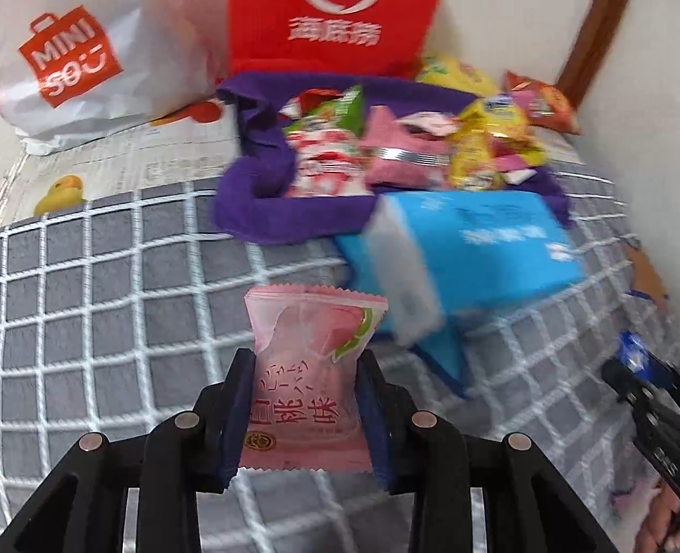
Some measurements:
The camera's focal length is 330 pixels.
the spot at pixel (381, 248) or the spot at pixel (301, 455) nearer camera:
the spot at pixel (301, 455)
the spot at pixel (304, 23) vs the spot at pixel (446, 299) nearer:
the spot at pixel (446, 299)
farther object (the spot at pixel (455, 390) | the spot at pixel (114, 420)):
the spot at pixel (455, 390)
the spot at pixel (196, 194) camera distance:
22.5 cm
